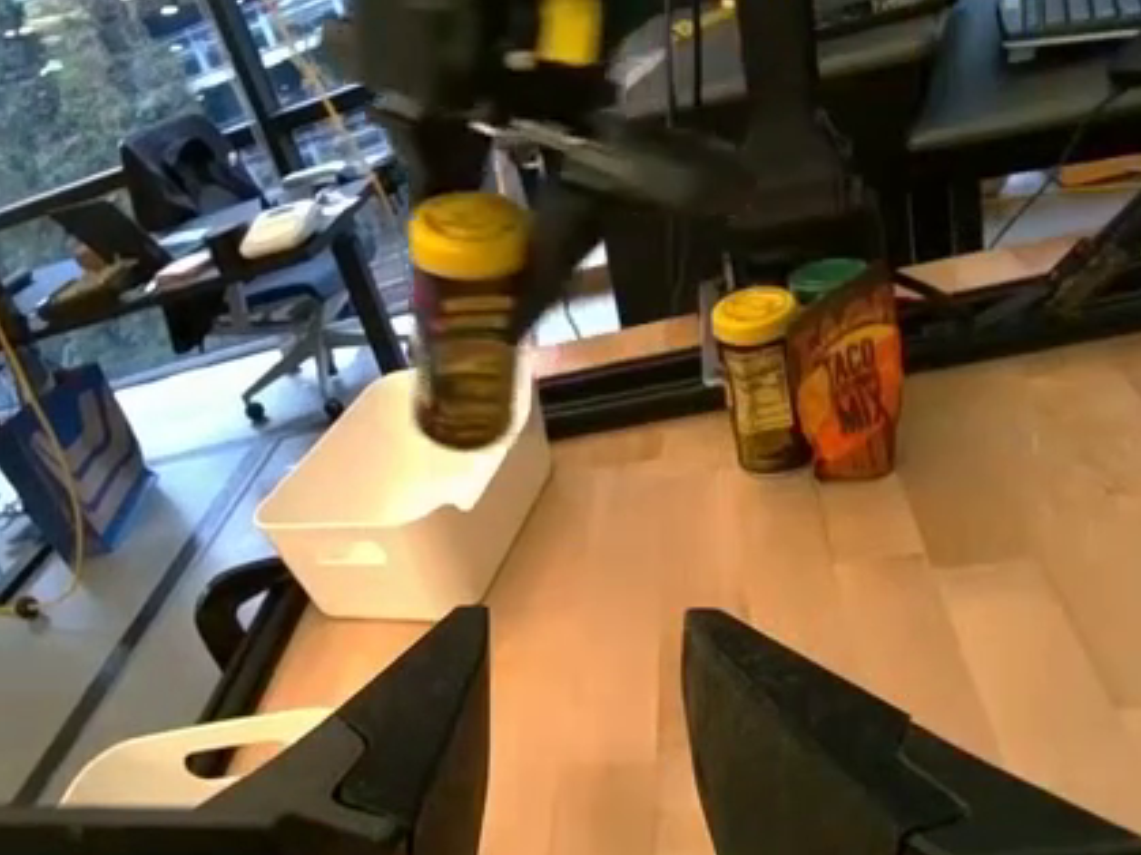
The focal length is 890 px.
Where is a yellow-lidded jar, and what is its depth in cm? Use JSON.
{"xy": [469, 224], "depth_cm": 33.6}
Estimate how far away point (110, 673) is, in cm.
217.2
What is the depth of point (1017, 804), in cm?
6.0
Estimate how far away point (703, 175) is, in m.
0.29
